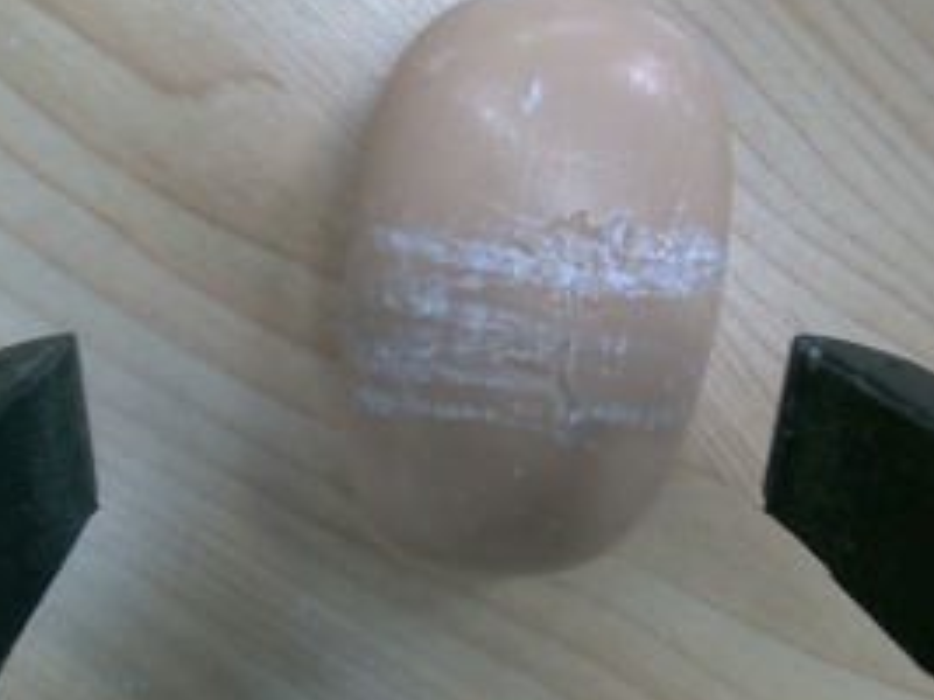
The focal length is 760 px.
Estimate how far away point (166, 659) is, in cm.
14.6
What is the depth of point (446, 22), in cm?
10.7
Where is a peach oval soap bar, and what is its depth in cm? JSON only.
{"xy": [536, 278], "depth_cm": 10.7}
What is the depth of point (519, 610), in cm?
14.9
